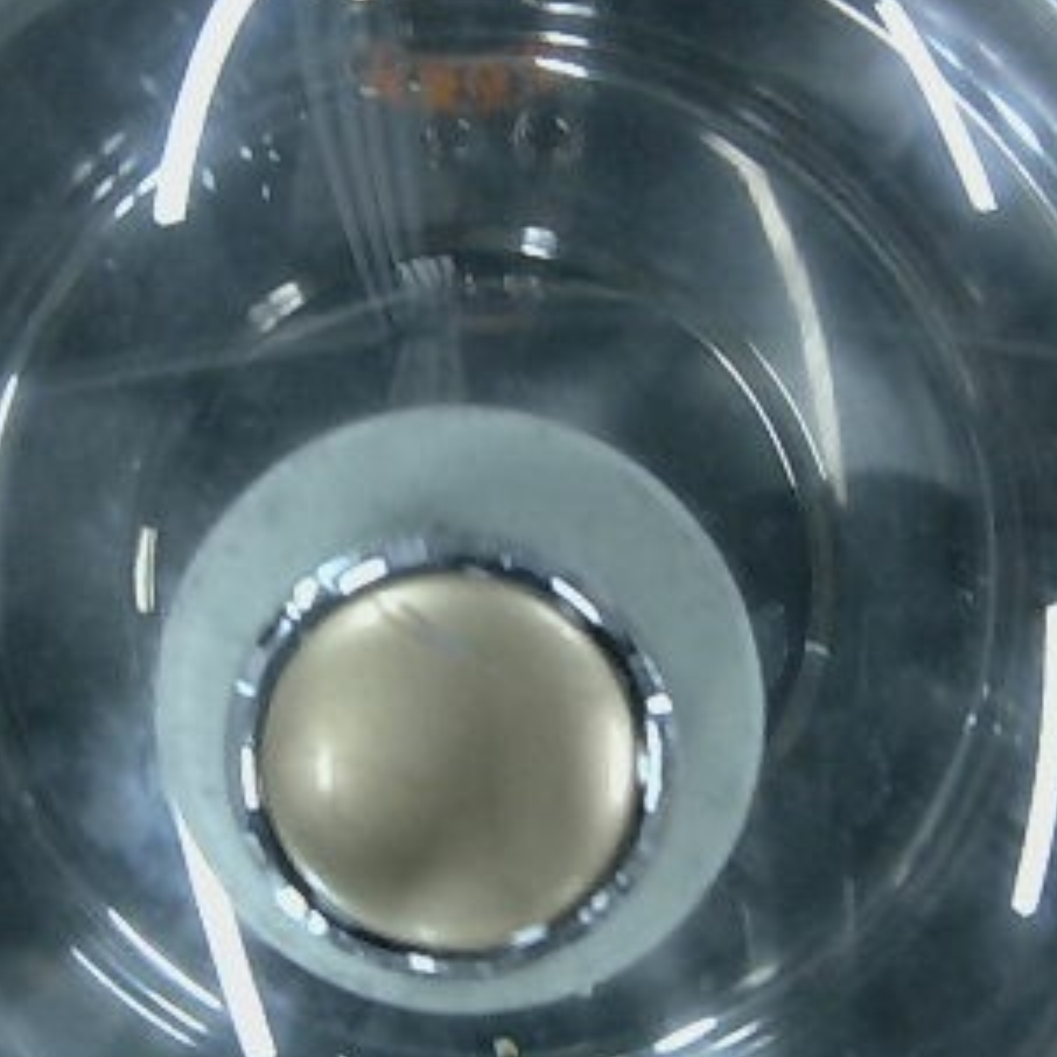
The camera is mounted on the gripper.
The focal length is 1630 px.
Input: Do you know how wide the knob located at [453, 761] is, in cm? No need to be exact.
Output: Around 4 centimeters.
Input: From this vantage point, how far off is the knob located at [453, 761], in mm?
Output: Around 159 millimeters.
